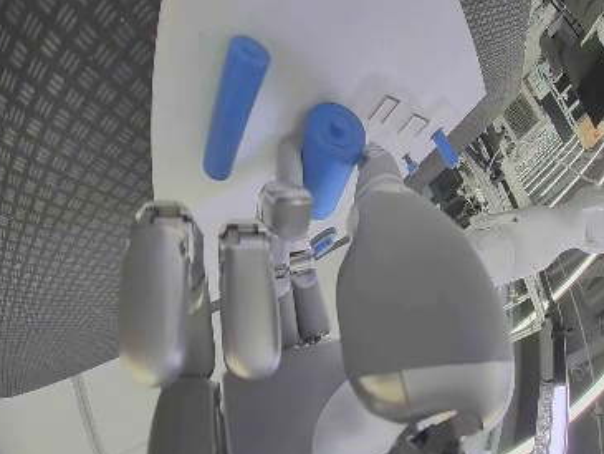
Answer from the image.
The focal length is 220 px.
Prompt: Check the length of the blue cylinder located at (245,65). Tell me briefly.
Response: It measures roughly 5 centimetres.

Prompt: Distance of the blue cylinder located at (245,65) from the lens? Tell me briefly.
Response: That's 6 centimetres.

